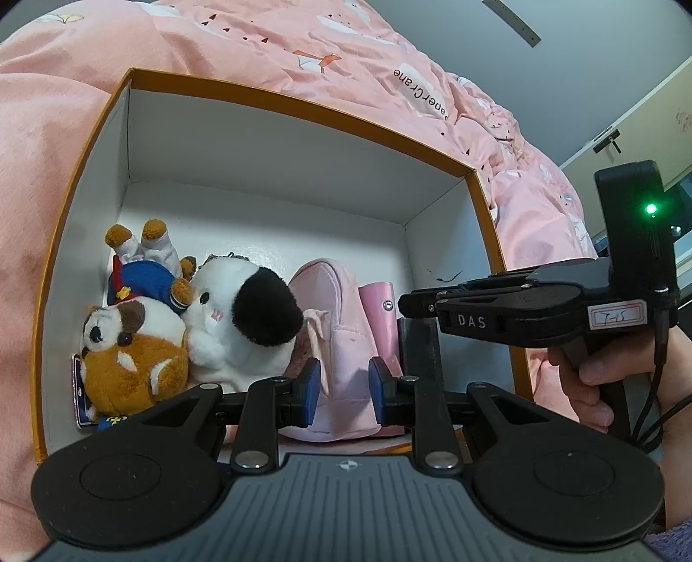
When you look at this picture and think about how far things are from the camera, which would you say is nearer, the surface at (296, 59) or the surface at (462, 41)?
The surface at (296, 59).
Guess how far the surface at (283, 23) is from the lens. Use centimeters.
Roughly 46.8 cm.
Quick check: how far is the surface at (408, 26) from the surface at (296, 59) in centimeters?
Roughly 160.4 cm.
What is the direct line distance between the surface at (462, 41) and the surface at (283, 23) in centimeters?
Roughly 152.8 cm.
Work out whether the surface at (408, 26) or the surface at (237, 406) is the more distant one.
The surface at (408, 26).
I want to know how far the surface at (126, 402) is from the surface at (472, 122). Use centimeters.
Roughly 82.7 cm.
quick check: the surface at (472, 122) or the surface at (126, 402) closer to cam?
The surface at (126, 402).
